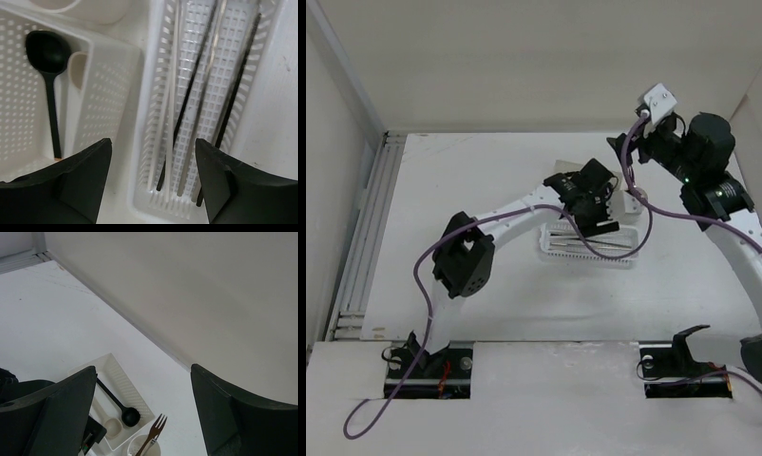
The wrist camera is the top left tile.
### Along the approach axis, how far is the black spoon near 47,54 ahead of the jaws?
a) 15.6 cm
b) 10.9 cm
b)

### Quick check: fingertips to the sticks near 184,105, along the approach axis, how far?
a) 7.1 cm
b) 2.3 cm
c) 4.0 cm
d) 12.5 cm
a)

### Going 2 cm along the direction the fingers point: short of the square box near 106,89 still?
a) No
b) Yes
b)

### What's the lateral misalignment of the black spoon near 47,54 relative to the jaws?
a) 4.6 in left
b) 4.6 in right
a)

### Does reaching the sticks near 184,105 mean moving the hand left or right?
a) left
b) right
b)

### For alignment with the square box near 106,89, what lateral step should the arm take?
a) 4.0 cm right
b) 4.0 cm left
b)

